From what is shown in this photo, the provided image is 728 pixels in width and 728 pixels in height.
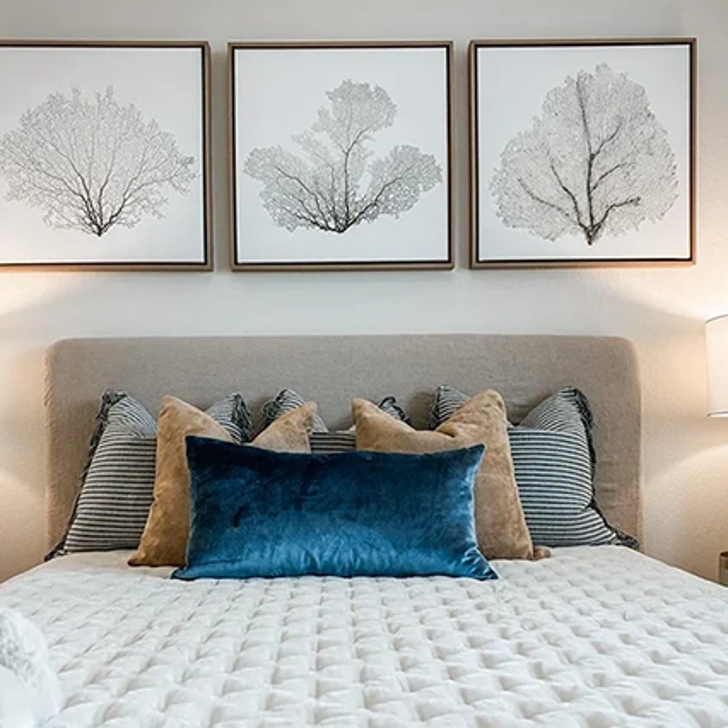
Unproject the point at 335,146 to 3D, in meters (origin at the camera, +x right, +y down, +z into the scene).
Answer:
(-0.09, -0.68, 2.63)

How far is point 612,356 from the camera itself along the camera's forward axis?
253 centimetres

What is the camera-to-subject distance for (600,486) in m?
2.48

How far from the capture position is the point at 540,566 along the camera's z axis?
1.83 m

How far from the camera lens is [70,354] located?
2.47m

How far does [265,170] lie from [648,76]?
4.09 ft

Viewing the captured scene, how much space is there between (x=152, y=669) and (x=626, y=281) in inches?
82.6

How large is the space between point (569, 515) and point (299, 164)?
1.35 meters

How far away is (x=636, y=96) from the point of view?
2677 millimetres

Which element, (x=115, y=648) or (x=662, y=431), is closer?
(x=115, y=648)

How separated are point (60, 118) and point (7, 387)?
33.8 inches

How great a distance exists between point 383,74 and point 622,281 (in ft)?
3.29

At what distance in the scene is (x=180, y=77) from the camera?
2.61m

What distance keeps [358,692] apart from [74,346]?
184 cm

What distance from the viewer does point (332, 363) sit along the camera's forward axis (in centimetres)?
248

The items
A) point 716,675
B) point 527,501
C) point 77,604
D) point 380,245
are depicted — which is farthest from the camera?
point 380,245

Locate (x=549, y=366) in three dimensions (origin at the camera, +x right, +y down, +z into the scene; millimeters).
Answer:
(562, 10, 2511)

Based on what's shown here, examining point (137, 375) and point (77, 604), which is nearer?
point (77, 604)

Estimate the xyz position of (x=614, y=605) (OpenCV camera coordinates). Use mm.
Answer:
(433, 419, 1405)

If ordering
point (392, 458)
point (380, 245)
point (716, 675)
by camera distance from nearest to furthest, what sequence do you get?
point (716, 675) → point (392, 458) → point (380, 245)

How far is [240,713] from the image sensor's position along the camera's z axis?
0.86m

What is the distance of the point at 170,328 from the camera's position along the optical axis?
2585 millimetres
